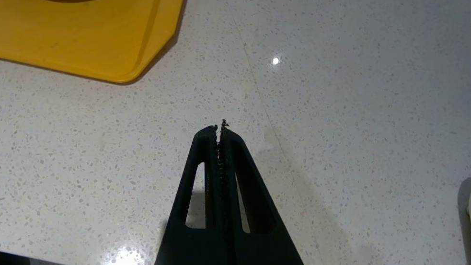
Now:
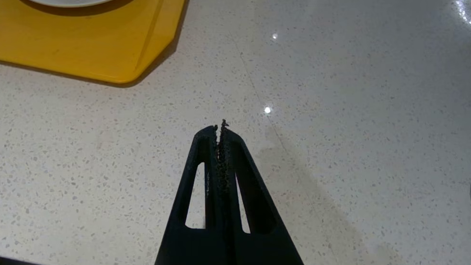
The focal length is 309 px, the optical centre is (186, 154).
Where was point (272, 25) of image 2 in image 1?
[279, 10]
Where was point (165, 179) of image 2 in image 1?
[165, 182]
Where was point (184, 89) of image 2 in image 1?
[185, 87]
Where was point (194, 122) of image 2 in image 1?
[195, 122]
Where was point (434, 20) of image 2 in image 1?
[456, 1]
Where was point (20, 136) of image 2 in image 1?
[25, 139]
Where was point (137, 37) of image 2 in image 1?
[136, 28]
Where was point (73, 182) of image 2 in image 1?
[78, 185]
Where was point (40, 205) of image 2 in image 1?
[50, 207]
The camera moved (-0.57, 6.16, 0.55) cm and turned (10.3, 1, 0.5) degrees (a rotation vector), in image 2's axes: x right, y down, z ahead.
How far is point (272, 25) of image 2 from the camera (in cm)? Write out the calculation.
Same point in image 1: (279, 10)
Lens distortion: small
With the camera's turn undone = (279, 10) rotated by (-10.3, -1, -0.5) degrees = (267, 73)
Parallax in y = 73 − 25 = 48 px
Pixels from centre = 73 − 154 = -81 px
Depth = (focal length × move down − pixels from centre × move ahead) / parallax = (309 × 6.16 − (-81) × 0.55) / 48 = (1903.44 − (-44.55)) / 48 = 1947.99 / 48 = 40.6 cm
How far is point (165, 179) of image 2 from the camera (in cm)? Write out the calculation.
Same point in image 1: (165, 182)
Lens distortion: small
With the camera's turn undone = (165, 182) rotated by (-10.3, -1, -0.5) degrees = (159, 240)
Parallax in y = 240 − 179 = 61 px
Pixels from centre = 240 − 154 = 86 px
Depth = (focal length × move down − pixels from centre × move ahead) / parallax = (309 × 6.16 − 86 × 0.55) / 61 = (1903.44 − 47.3) / 61 = 1856.14 / 61 = 30.4 cm
